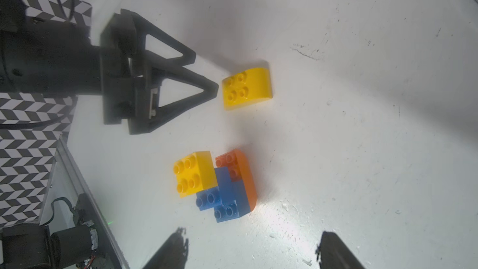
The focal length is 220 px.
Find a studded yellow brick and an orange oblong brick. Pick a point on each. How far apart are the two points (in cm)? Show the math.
Studded yellow brick: pixel (247, 88), depth ≈ 22.6 cm
Orange oblong brick: pixel (234, 159), depth ≈ 22.8 cm
Gap in the image plane ≈ 7.1 cm
Depth gap = 22.8 - 22.6 = 0.2 cm
Distance = sqrt(gap in the image plane^2 + depth gap^2) = sqrt(7.1^2 + 0.2^2) = 7.1 cm
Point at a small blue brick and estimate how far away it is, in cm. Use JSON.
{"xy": [208, 197], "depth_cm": 20.0}
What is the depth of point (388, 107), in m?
0.17
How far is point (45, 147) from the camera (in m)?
0.57
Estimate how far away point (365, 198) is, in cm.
17.3
